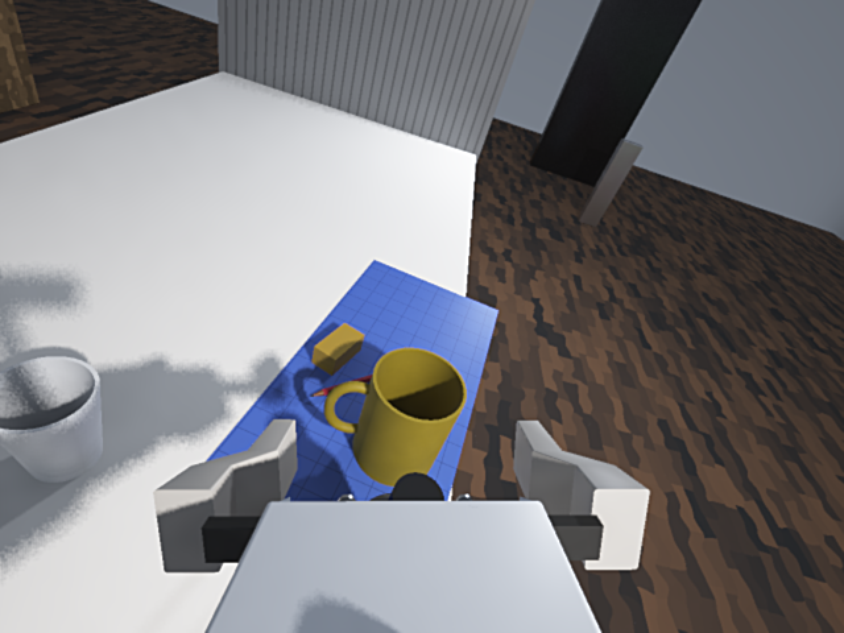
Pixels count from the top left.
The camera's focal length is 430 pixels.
Move the jaws to point at the spot at x=153, y=580: how far each way? Answer in a sentence.
Answer:
The offset is 7.4 in left and 6.6 in down.
Does the mug @ x=394, y=433 lie left or right of the jaws? Tell me briefly.
Answer:
Left, as far as I can tell.
If the hand keeps moving straight where it points, how far until the fingertips are level with the mug @ x=394, y=433? Tell me briefly.
Answer:
Looks like 6.8 in.
What is the two-direction offset between the gripper axis and the spot at x=212, y=450? Answer in a sentence.
Answer:
It needs 7.2 in left and 4.7 in down.
So is the block @ x=338, y=348 left of the fingers, or right of them? Tell me briefly.
Answer:
Left!
